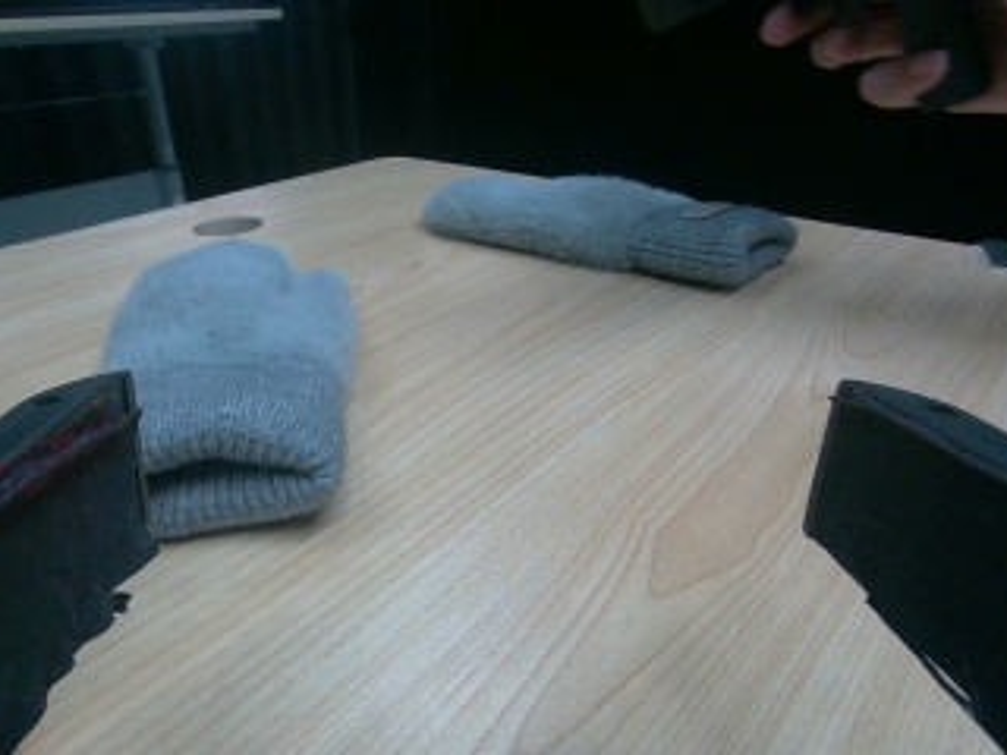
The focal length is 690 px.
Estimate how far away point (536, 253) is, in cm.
40.8
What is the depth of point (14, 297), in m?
0.386
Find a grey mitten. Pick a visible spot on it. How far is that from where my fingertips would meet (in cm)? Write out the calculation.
Where the fingertips would meet: pixel (470, 423), depth ≈ 11.4 cm
Grey mitten: pixel (608, 224), depth ≈ 38.1 cm
Forward = object depth - fingertip depth = 38.1 - 11.4 = 26.7 cm
Right of the fingertips ≈ 10.0 cm
Down from the fingertips ≈ -9.3 cm
Total distance = √(forward² + right² + down²) = √(26.7² + 10.0² + (-9.3)²) = 30.0 cm
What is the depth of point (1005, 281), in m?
0.348
